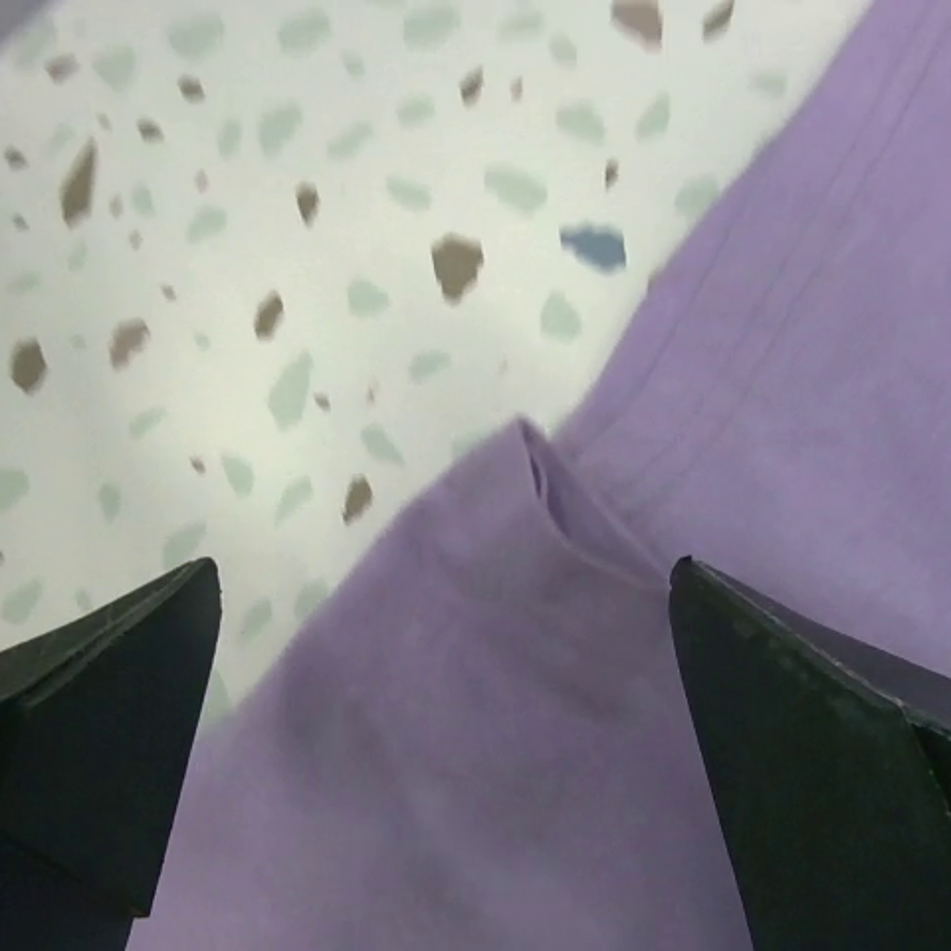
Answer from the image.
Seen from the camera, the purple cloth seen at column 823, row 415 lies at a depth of 18.0 centimeters.
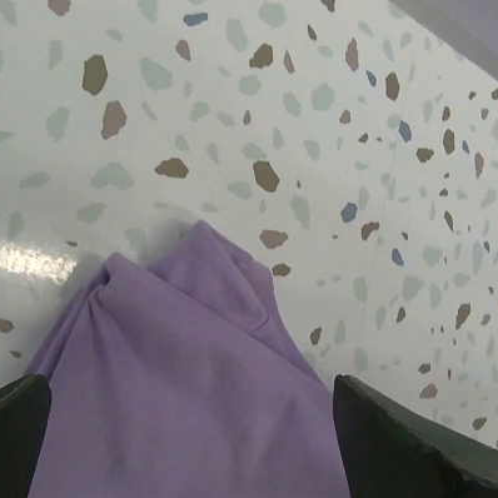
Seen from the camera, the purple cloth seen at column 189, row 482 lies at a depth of 26.5 centimeters.
